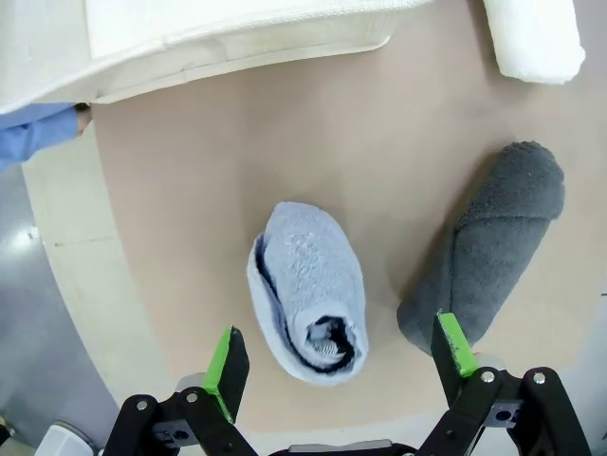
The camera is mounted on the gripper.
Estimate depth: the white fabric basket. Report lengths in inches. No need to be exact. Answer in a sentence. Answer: It's about 8in away.
